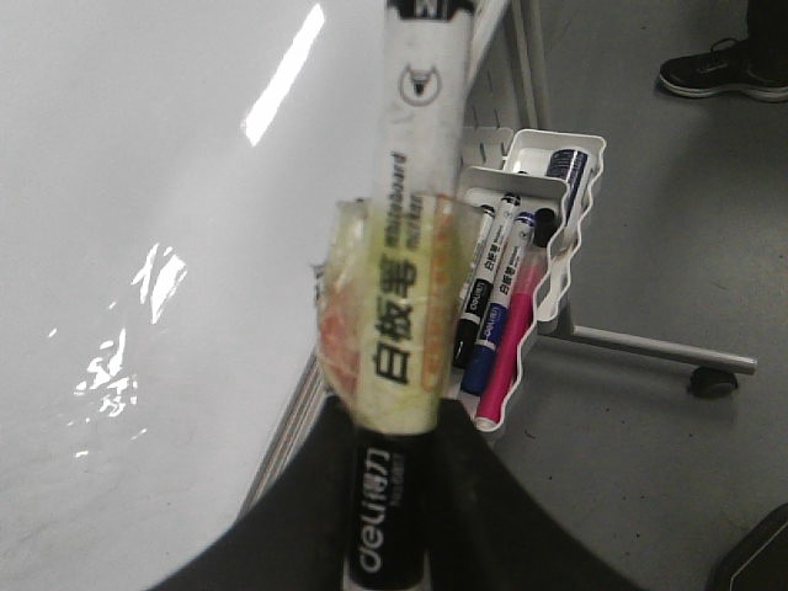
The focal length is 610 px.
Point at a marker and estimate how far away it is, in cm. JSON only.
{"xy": [413, 246], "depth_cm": 9.4}
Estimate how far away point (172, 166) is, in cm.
23.5
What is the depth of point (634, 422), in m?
1.017
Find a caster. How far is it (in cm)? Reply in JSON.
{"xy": [704, 381], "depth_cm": 99.8}
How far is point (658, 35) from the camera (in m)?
1.483
